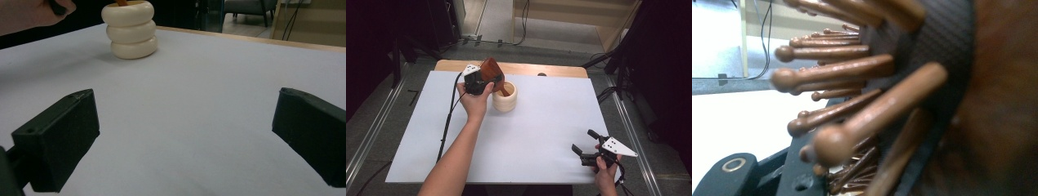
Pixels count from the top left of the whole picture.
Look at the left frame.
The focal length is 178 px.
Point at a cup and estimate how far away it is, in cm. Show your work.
Pixel: (131, 34)
Edge pixels: (106, 31), (155, 26)
Apparent size = sqrt((155 - 106)^2 + (31 - 26)^2) = 49 px
Real size ≈ 9.6 cm
Depth = focal length * real size / apparent size = 178 * 9.6 / 49 = 34.9 cm
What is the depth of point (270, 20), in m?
3.230
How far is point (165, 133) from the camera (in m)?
0.191
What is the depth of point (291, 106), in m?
0.080
